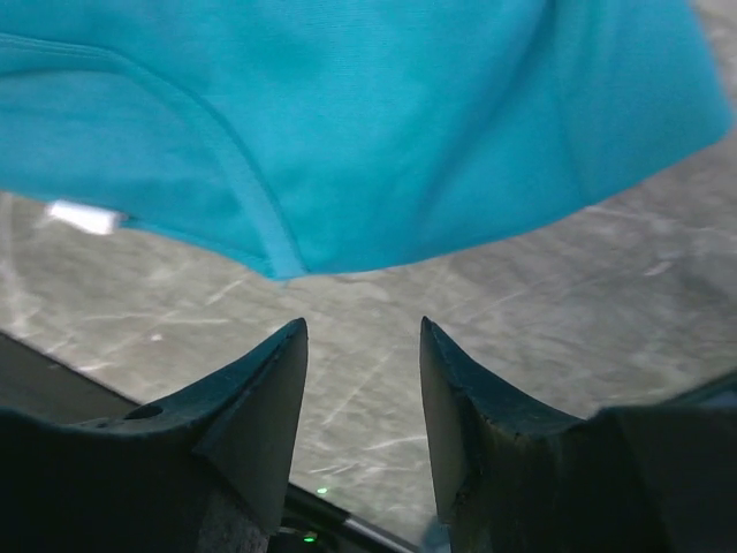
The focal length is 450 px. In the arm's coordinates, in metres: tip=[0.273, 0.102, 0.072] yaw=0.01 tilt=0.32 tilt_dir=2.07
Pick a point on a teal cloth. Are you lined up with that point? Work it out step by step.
Teal cloth: pixel (290, 137)
Spot straight below the gripper: (388, 239)
Gap right in the picture: about -0.038 m
Gap up in the picture: about 0.045 m
Picture right, in the arm's axes = (cos(yaw), sin(yaw)) = (cos(0.01), sin(0.01)) = (1.000, 0.010)
Picture up, in the arm's axes = (-sin(yaw), cos(yaw)) = (-0.010, 1.000)
Move = gap right * picture right + gap up * picture up = -0.038 * (1.000, 0.010) + 0.045 * (-0.010, 1.000) = (-0.038, 0.045) m
Target = tip + move = (0.273, 0.102) + (-0.038, 0.045) = (0.235, 0.147) m
Distance to move = sqrt((-0.038)^2 + 0.045^2) = 0.059 m
Lined up (within 0.02 m)? 0.059 >= 0.02, so no
